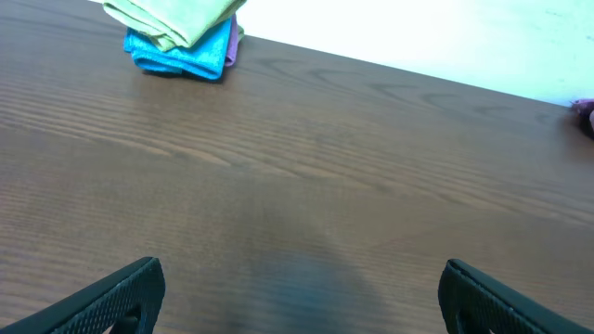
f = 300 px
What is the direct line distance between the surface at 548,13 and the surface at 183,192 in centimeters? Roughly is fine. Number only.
70
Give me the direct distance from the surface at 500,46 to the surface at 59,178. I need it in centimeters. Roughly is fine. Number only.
73
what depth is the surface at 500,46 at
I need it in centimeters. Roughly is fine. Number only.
59
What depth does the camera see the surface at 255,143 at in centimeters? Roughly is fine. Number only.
35
